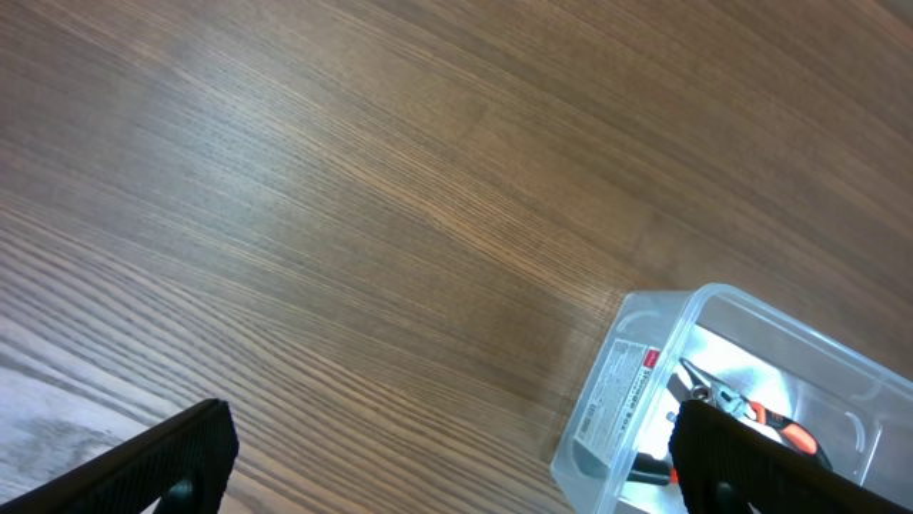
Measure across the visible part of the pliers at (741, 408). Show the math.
Actual span ≈ 12.8 cm
Opposite edges: (692, 380), (828, 459)
Apparent span = √((828 - 692)² + (459 - 380)²) = 157 px
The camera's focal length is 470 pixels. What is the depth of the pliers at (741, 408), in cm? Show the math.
Depth = focal length × actual span / apparent span = 470 × 12.8 / 157 = 38.3 cm
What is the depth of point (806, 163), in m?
0.409
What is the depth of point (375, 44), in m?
0.338
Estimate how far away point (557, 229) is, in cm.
36.4
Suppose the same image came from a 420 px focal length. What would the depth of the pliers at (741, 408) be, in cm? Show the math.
Depth = focal length × actual span / apparent span = 420 × 12.8 / 157 = 34.2 cm
